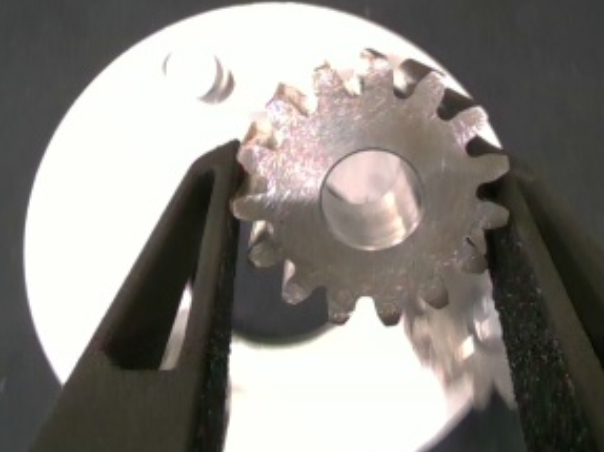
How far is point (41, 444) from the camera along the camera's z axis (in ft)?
0.228

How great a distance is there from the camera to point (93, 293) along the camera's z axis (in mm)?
190

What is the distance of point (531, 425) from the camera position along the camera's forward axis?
9.4 centimetres

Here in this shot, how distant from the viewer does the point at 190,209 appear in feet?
0.335

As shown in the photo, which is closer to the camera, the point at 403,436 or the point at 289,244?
the point at 289,244

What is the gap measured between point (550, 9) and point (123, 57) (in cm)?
12.0

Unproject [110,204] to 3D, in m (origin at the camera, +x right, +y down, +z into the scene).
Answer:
(-0.052, -0.006, 0.186)

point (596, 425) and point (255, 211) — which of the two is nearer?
point (596, 425)

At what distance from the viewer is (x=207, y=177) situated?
0.108 m

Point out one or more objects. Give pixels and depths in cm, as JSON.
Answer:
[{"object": "white disc", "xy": [123, 211], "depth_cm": 18.6}, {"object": "free carrier pin", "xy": [190, 70], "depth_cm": 17.8}]

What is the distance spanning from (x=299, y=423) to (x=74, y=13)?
0.131m

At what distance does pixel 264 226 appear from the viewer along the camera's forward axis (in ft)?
0.353

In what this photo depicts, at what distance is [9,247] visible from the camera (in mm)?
194

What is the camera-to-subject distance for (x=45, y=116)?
0.618 feet

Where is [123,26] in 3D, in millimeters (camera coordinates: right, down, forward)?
(-49, -55, 185)

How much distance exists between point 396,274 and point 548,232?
2.3 centimetres

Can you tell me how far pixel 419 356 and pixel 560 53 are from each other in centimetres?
9.5

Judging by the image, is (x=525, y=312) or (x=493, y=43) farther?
(x=493, y=43)
